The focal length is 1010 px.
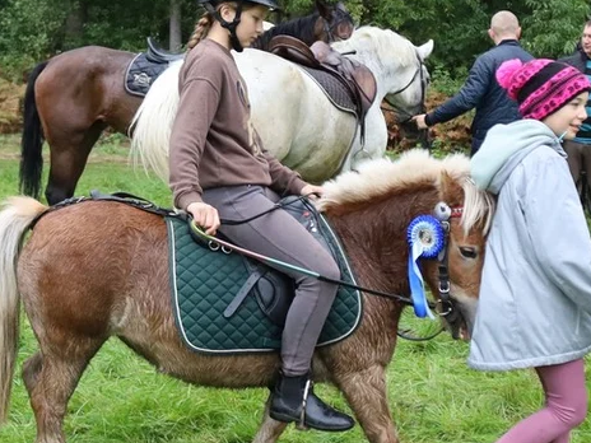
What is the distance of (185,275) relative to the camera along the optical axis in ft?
12.1

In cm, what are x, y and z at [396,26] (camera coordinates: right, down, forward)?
(211, -408, 2112)

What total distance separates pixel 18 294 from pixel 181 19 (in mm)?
22471

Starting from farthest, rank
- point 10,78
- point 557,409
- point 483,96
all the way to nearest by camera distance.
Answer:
1. point 10,78
2. point 483,96
3. point 557,409

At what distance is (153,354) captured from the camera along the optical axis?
3826 mm

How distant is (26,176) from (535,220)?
23.1 ft

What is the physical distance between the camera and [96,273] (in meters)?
3.73

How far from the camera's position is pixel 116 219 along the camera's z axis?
3832mm

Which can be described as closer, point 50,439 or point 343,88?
point 50,439

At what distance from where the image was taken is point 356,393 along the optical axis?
377cm

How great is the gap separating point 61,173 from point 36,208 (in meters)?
5.86

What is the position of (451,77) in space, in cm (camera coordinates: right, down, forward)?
(341, -316, 2215)

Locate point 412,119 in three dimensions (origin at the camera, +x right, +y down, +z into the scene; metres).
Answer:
(1.01, -0.89, 8.74)

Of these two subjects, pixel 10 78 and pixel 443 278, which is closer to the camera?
pixel 443 278

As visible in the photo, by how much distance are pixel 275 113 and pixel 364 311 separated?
159 inches

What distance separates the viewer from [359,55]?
9.24m

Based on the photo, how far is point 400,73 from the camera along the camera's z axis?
946 cm

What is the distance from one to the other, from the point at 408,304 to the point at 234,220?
72 cm

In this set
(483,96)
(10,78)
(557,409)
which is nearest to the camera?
(557,409)

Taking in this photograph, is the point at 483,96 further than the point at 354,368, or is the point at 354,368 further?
the point at 483,96

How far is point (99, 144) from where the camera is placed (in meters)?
20.6

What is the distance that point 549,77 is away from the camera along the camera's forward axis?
11.9 feet

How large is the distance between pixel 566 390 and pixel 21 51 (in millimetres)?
25082
